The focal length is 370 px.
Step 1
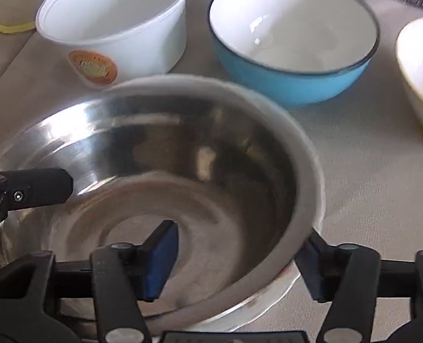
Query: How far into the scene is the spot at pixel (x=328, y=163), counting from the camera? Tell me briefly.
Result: About 27.2 cm from the camera.
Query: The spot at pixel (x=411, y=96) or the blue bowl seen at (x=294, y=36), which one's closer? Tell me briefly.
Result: The spot at pixel (x=411, y=96).
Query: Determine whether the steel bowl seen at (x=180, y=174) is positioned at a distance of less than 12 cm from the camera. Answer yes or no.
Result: No
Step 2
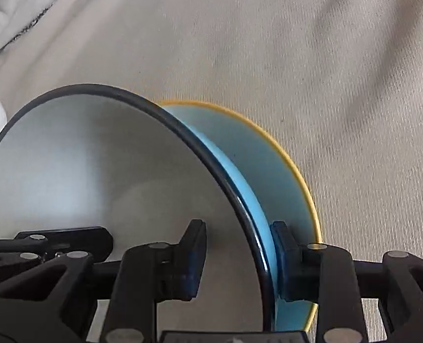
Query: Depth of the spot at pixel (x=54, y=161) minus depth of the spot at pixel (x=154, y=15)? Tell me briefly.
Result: Looks like -14.8 cm.
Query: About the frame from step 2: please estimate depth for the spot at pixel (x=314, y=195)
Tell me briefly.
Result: 20.2 cm from the camera.
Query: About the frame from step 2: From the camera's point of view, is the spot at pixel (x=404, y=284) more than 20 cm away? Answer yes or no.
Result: No
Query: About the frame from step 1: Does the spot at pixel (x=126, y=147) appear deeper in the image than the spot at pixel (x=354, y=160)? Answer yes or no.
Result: No
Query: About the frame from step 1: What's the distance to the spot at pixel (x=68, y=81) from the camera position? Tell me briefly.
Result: 34.0 cm from the camera.
